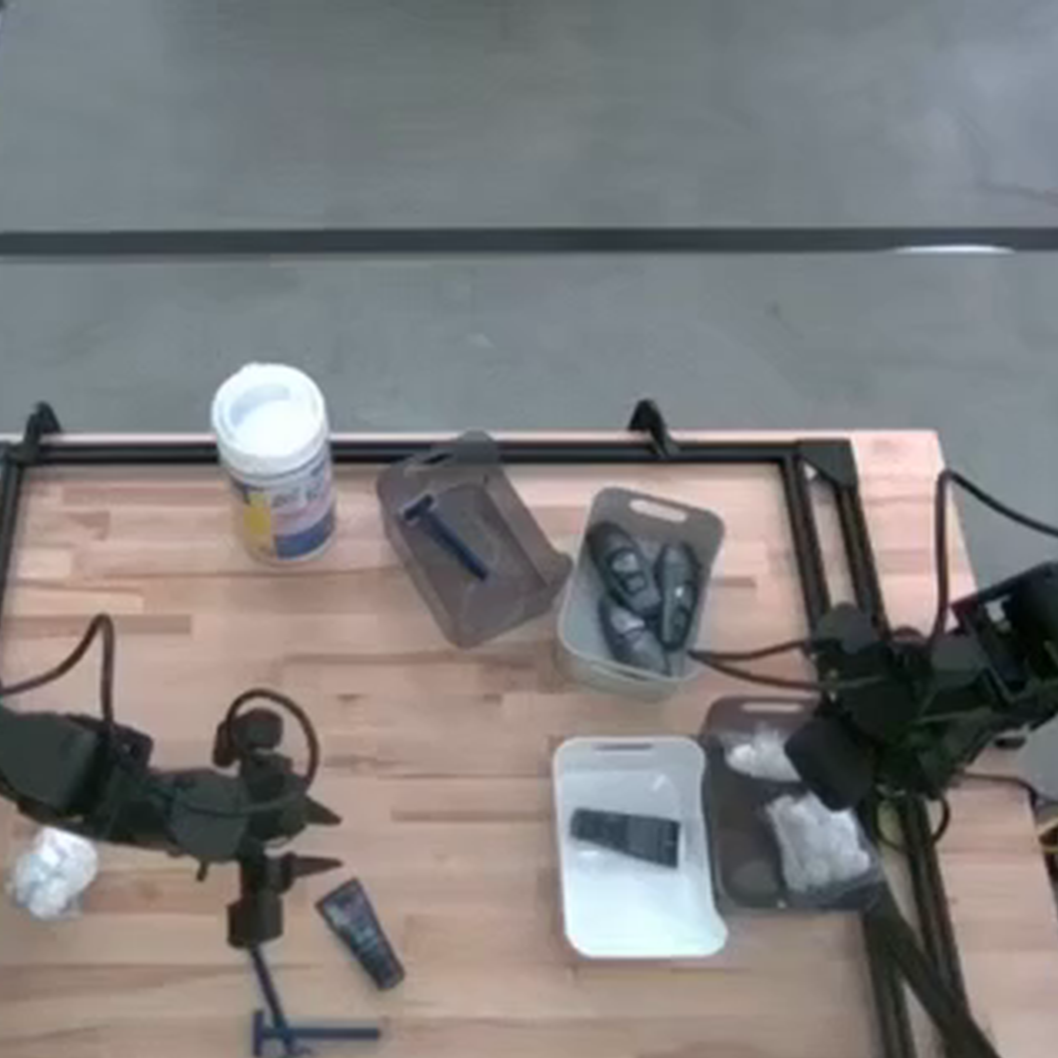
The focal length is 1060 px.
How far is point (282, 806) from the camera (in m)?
0.781
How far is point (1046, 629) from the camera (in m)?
0.669
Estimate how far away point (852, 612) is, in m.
0.814
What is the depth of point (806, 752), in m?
0.770
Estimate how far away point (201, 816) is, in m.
0.725
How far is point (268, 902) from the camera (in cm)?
80.2
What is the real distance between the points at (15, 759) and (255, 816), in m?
0.176
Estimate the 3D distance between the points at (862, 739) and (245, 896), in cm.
48.0
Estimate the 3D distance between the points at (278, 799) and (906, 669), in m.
0.437
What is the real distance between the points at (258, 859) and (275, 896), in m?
0.037
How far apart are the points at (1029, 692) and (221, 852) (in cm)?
57.1
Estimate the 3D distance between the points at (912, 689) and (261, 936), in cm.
48.3
